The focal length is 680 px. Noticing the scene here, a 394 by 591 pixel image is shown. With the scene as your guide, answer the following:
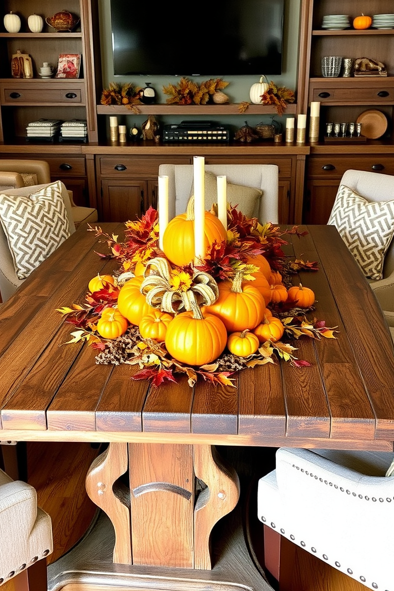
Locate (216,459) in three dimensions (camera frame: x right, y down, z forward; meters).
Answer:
(0.05, 0.41, 1.70)

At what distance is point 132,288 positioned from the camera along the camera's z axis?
1.79 metres

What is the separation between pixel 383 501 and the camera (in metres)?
1.43

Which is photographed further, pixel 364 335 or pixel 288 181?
pixel 288 181

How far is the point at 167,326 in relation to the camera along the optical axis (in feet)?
5.46

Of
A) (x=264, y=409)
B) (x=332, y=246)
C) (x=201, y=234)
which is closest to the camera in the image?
(x=264, y=409)

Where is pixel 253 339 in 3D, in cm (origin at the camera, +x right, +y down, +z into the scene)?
(14, 11, 167)

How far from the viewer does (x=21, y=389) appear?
5.05 ft

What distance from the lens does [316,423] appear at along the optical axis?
1.41m

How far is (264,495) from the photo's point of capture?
1686 mm

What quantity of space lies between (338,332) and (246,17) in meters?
3.96

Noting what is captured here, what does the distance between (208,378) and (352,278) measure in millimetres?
1014

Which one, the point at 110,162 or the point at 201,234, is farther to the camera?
the point at 110,162

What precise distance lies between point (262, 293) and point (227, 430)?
0.52 m

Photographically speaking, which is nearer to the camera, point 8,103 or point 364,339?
point 364,339

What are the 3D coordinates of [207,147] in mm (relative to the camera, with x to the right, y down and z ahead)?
(79, -1089, 5013)

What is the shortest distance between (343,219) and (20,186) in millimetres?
1962

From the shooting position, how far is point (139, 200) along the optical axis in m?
5.21

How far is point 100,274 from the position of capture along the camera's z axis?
2.41 m

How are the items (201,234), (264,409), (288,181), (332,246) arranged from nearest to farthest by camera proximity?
1. (264,409)
2. (201,234)
3. (332,246)
4. (288,181)

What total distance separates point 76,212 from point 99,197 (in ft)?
2.36

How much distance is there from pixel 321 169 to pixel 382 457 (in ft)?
11.8

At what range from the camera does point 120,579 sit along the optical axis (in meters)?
1.81
